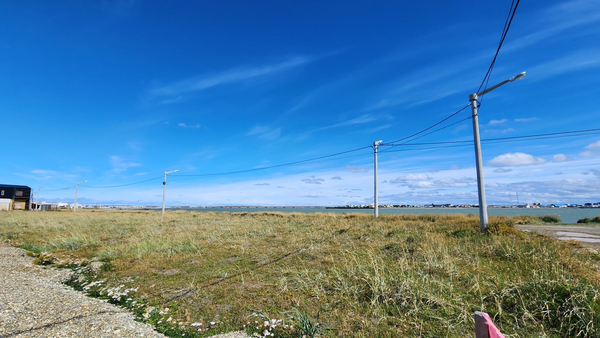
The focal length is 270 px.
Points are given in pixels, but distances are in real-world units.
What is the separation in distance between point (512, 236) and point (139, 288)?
1349 centimetres

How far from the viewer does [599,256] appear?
8133 millimetres

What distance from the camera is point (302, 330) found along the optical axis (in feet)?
15.7

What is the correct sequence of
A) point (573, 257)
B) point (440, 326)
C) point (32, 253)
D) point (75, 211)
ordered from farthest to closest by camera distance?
point (75, 211)
point (32, 253)
point (573, 257)
point (440, 326)

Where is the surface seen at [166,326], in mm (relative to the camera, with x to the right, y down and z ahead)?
(-2583, 3048, 5191)

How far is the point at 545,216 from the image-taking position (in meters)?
27.4

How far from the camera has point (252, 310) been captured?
18.6 feet

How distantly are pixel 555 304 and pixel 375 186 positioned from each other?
730 inches

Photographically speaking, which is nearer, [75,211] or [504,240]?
[504,240]

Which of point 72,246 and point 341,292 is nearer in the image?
point 341,292

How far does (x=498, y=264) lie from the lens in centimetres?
809

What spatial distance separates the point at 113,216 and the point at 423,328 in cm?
4407

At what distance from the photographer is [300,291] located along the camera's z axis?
6562mm

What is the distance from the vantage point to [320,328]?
4.84 metres

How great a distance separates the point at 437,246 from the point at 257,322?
7.74 metres

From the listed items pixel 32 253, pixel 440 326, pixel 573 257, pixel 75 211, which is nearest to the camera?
pixel 440 326

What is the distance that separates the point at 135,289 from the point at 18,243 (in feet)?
46.7

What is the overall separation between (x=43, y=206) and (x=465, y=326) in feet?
301

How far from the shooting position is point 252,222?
23.3 m

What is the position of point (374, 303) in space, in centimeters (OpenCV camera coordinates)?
(157, 283, 566)

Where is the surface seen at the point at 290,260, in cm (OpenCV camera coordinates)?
(-33, 324, 955)

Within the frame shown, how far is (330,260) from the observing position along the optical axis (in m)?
9.22

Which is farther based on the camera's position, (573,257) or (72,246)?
(72,246)
